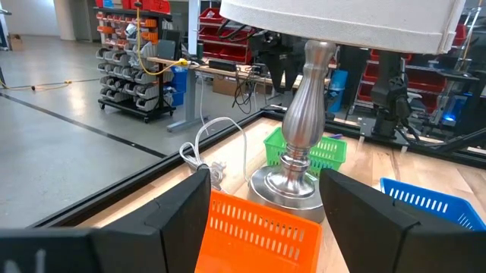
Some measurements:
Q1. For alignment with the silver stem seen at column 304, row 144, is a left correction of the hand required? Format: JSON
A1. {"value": false}

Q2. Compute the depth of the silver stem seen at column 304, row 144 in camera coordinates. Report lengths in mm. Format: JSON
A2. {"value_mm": 340}

